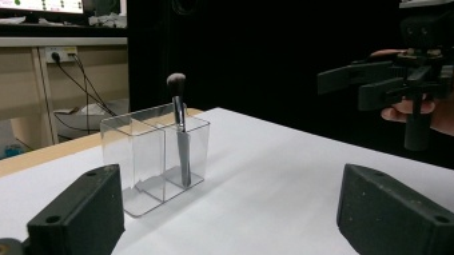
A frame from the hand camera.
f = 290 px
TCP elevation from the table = 15 cm.
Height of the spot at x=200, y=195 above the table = 0 cm.
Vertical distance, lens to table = 21 cm.
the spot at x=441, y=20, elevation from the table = 23 cm.
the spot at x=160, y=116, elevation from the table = 9 cm.
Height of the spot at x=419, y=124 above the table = 12 cm.
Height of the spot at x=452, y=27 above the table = 22 cm.
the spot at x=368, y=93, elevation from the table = 16 cm.
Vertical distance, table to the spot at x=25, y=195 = 0 cm.
